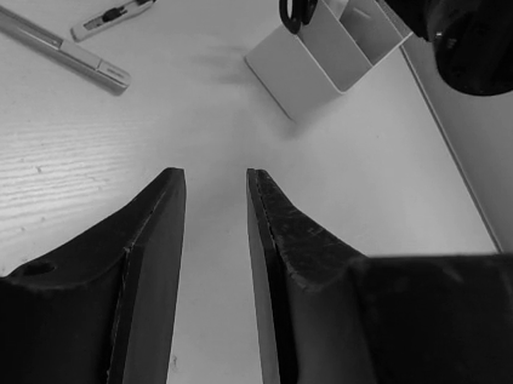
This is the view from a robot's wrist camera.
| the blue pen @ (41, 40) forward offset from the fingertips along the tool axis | 0.198 meters |
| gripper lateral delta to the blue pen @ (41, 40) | left 0.140 meters |
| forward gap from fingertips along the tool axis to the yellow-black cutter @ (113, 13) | 0.256 meters |
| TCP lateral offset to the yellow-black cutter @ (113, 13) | left 0.098 meters |
